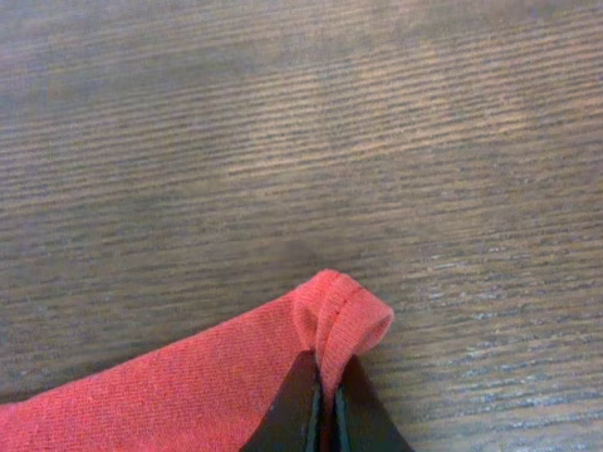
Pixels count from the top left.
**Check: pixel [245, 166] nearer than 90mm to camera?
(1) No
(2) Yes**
(1)

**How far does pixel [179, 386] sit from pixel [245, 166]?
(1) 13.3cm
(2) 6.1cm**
(2)

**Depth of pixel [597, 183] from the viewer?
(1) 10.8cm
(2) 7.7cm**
(1)

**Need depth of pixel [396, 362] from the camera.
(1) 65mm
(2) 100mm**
(2)

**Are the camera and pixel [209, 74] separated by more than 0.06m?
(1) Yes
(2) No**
(1)

